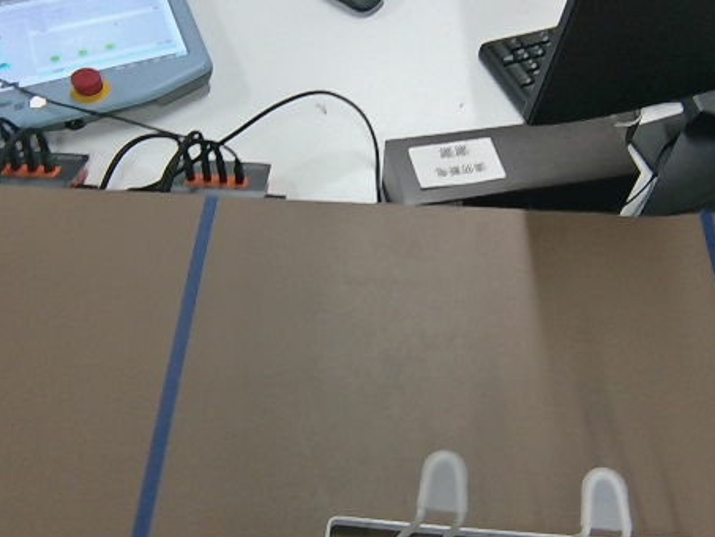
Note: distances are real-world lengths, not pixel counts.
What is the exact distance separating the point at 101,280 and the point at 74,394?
84mm

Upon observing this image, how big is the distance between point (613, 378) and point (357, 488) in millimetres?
178

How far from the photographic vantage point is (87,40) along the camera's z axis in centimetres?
72.5

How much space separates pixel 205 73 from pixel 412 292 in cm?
34.6

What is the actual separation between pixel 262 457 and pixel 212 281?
13.2 centimetres

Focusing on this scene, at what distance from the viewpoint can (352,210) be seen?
0.546m

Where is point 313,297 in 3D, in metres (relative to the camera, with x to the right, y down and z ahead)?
(-0.031, 0.020, 0.515)

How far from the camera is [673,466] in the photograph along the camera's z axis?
0.439 m

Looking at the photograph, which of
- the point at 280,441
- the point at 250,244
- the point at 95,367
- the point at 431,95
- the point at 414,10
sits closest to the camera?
the point at 280,441

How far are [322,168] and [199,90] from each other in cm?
16.5

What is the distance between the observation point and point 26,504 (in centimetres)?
46.7

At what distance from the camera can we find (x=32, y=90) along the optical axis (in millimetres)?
701

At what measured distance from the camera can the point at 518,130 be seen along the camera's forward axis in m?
0.569

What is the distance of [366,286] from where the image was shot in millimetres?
515

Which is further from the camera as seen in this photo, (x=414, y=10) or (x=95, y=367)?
(x=414, y=10)

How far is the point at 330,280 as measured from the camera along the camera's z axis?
520 millimetres

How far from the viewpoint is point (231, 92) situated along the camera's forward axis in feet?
2.400

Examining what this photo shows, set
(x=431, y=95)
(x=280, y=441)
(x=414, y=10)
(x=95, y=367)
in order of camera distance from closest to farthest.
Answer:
(x=280, y=441) → (x=95, y=367) → (x=431, y=95) → (x=414, y=10)

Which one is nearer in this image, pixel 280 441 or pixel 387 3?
pixel 280 441

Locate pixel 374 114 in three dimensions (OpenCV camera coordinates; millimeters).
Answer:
(17, -151, 712)

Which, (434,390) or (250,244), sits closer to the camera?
(434,390)

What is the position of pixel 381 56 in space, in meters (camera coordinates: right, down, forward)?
(0.024, -0.220, 0.749)

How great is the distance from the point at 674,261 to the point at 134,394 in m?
0.380
